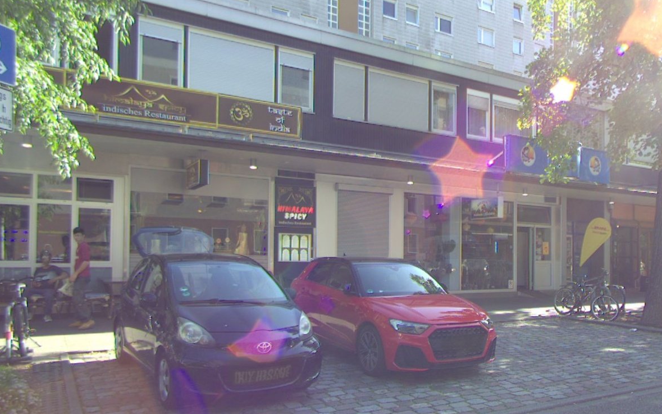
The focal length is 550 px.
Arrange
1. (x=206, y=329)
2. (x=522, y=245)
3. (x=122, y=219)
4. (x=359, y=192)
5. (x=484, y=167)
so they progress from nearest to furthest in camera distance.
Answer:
(x=206, y=329) → (x=122, y=219) → (x=359, y=192) → (x=484, y=167) → (x=522, y=245)

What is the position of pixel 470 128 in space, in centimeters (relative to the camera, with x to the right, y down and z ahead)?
(471, -251, 1837)

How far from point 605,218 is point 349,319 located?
16834mm

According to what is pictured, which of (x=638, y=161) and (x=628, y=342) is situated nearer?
(x=628, y=342)

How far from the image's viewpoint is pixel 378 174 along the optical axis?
624 inches

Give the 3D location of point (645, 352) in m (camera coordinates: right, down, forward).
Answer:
(4.87, 2.15, 8.00)

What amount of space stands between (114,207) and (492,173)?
961cm

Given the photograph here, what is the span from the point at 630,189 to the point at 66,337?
17.1 m

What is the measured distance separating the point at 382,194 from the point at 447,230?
113 inches

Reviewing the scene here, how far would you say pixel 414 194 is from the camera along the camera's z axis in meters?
18.7

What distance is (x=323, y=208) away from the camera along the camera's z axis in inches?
593

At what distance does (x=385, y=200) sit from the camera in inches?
629

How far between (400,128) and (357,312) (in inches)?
399

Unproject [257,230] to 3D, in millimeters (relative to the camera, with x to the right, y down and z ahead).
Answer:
(-1849, 584, 14354)

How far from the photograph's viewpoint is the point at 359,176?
616 inches

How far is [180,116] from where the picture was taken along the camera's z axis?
11.5m

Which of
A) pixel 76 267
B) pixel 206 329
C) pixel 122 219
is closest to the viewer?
pixel 206 329

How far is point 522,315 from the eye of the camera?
12118 mm

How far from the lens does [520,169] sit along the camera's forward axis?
51.3 feet

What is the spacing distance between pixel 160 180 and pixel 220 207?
2.58 m

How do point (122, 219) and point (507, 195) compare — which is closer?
point (122, 219)

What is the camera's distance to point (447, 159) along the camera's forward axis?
17.1 metres

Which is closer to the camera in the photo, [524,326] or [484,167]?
[524,326]
